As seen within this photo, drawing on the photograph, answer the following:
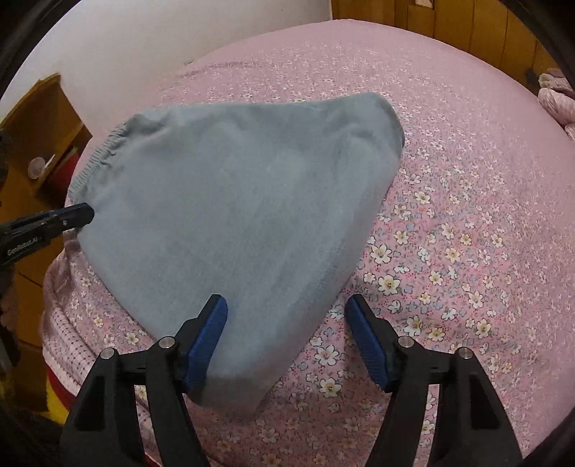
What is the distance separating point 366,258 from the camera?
0.426ft

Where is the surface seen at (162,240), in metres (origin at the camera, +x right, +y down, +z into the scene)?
(-0.098, 0.000, 0.151)

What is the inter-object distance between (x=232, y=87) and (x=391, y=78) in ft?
0.827

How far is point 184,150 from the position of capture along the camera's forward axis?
0.187m

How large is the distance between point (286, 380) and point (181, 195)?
0.156 meters

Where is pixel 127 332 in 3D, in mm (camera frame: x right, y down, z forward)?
(-124, 70, 125)

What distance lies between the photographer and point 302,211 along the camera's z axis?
0.143m

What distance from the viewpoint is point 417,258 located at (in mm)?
124

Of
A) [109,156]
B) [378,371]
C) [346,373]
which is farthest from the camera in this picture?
[109,156]

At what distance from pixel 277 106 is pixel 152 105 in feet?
1.066

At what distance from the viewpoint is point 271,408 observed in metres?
0.096

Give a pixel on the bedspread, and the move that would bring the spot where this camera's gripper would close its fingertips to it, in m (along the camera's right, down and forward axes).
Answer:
[467, 187], offset (0.155, -0.083, 0.015)

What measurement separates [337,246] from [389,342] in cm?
6.4

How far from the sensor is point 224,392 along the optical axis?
0.098m

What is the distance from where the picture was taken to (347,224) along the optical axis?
0.131 metres

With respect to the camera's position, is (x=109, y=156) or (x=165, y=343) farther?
(x=109, y=156)

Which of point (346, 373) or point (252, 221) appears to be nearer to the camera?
point (346, 373)

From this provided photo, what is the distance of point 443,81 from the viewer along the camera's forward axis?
10.12 inches
